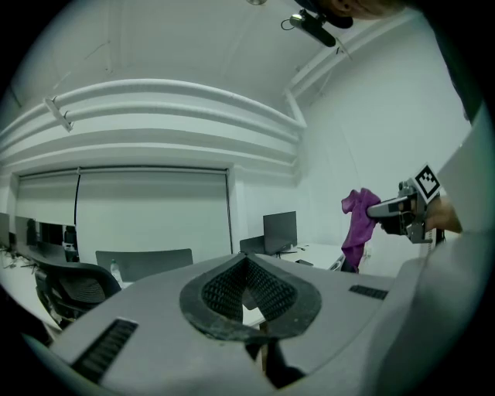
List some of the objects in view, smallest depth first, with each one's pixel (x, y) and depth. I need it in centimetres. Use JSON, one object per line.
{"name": "black monitor", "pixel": [256, 244], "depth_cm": 108.2}
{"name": "black monitor", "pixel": [280, 230], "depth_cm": 109.2}

